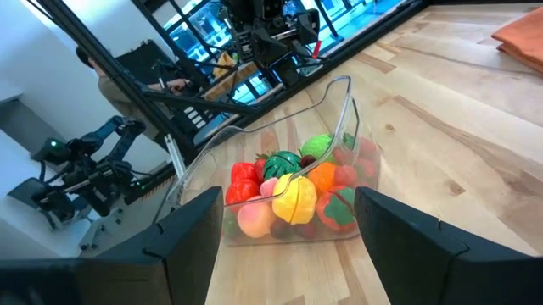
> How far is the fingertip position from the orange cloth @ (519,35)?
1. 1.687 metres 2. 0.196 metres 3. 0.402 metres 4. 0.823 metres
3
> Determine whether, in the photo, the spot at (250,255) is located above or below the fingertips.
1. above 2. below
2
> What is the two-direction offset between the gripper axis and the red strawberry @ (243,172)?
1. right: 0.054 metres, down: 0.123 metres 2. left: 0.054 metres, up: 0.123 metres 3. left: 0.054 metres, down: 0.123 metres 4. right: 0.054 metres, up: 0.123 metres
3
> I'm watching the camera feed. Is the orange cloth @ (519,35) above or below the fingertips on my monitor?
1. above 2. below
1
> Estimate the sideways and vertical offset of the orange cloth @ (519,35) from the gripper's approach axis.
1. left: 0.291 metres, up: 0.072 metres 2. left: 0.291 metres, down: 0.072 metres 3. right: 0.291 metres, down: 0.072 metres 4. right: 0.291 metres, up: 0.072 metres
4
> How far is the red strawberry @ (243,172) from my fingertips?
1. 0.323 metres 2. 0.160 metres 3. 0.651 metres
1
